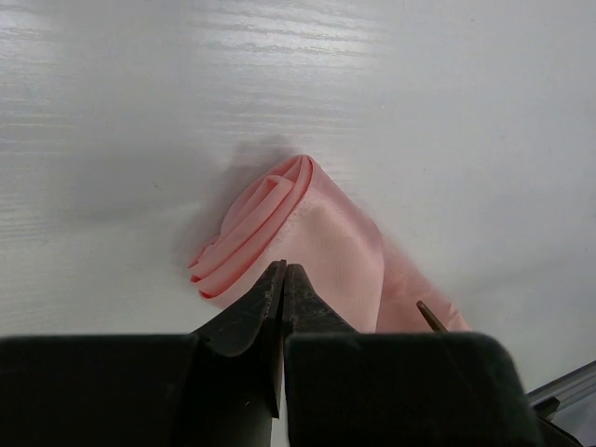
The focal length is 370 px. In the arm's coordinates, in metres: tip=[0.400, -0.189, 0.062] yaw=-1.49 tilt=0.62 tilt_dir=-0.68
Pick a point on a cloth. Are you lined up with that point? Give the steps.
Cloth: at (322, 233)
Spot straight below the gripper: (271, 250)
Gap right in the picture ~ 0.027 m
Gap up in the picture ~ 0.001 m
Picture right, in the arm's axes = (cos(yaw), sin(yaw)) = (cos(-1.49), sin(-1.49)) = (0.081, -0.997)
Picture up, in the arm's axes = (-sin(yaw), cos(yaw)) = (0.997, 0.081)
Move = gap right * picture right + gap up * picture up = 0.027 * (0.081, -0.997) + 0.001 * (0.997, 0.081) = (0.003, -0.027) m
Target = tip + move = (0.400, -0.189) + (0.003, -0.027) = (0.403, -0.216) m
Distance to move = sqrt(0.003**2 + (-0.027)**2) = 0.027 m
Lined up (within 0.02 m)? 0.027 >= 0.02, so no
